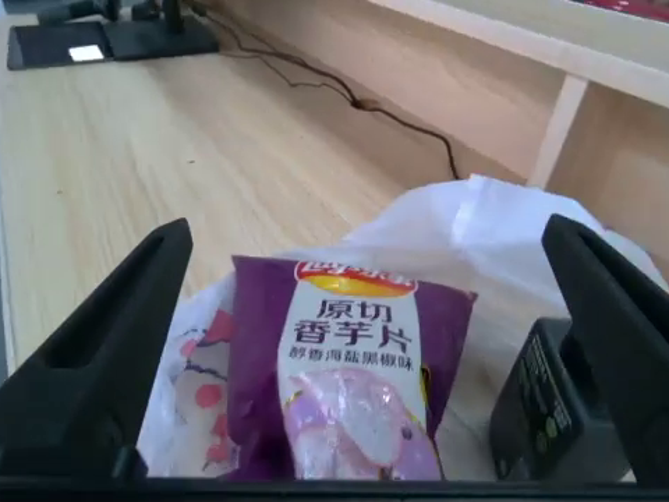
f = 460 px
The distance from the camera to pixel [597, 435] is 7.0 in.
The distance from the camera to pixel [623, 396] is 3.5 in.
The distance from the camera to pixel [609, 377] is 3.6 in.
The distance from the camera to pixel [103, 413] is 2.9 in.
